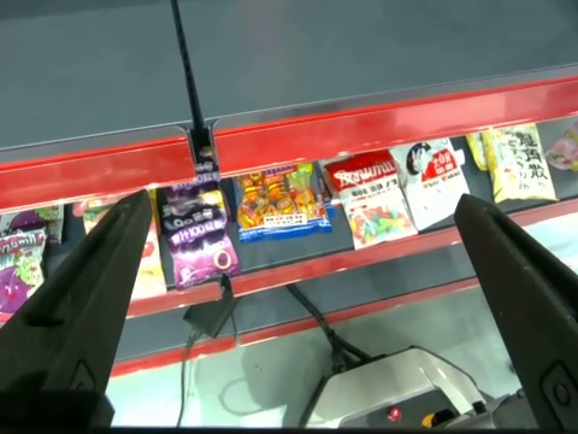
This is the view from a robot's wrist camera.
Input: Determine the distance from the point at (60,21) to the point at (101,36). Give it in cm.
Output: 4.0
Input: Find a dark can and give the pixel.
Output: not in view
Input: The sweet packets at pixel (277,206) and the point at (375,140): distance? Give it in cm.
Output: 35.6
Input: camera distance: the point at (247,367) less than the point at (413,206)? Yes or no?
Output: no
